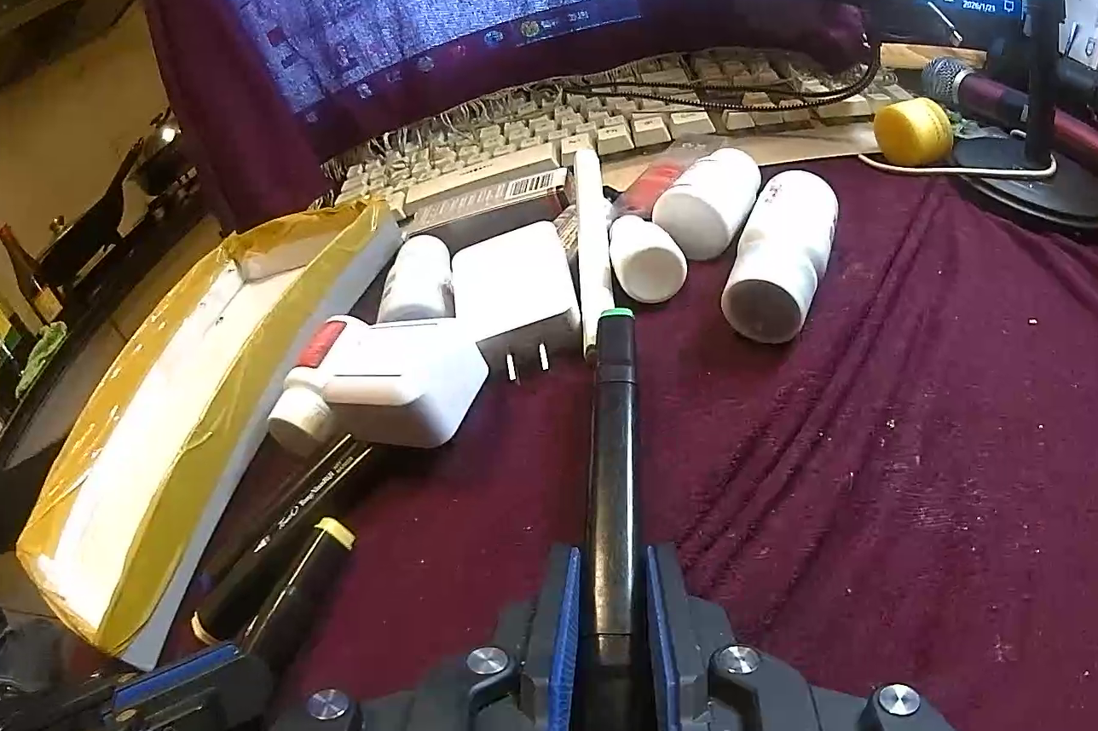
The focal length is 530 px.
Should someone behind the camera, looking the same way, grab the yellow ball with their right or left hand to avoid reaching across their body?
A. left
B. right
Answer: B. right
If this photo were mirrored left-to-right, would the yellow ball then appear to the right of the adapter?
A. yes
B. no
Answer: B. no
